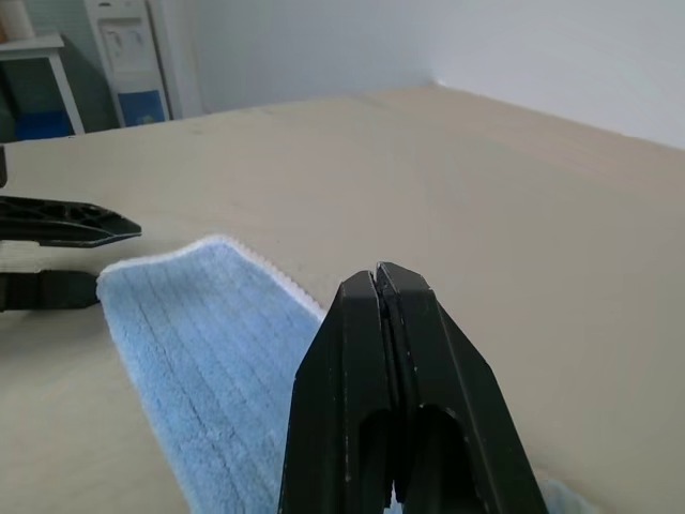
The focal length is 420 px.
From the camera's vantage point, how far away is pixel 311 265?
312 mm

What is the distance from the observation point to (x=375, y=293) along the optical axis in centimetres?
7.8

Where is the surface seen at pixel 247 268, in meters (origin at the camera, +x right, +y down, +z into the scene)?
(-0.064, 0.008, 0.304)

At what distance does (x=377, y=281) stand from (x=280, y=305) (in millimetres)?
192

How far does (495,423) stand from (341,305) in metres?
0.030

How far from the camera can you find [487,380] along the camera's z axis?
0.210ft

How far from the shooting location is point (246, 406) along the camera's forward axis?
205 mm

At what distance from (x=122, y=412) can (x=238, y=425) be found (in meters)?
0.062

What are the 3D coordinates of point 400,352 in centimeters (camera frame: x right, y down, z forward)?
(1.0, 1.5, 6.6)

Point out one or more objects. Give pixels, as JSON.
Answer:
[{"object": "white cabinet", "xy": [138, 60]}]

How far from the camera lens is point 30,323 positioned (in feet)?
0.864

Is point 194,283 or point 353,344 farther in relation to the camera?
point 194,283

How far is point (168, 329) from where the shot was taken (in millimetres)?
251

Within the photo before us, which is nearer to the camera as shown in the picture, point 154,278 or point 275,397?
point 275,397

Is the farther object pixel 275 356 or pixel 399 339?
pixel 275 356

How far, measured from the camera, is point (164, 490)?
0.175 m

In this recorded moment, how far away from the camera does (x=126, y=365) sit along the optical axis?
0.759 ft

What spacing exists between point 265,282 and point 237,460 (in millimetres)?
131
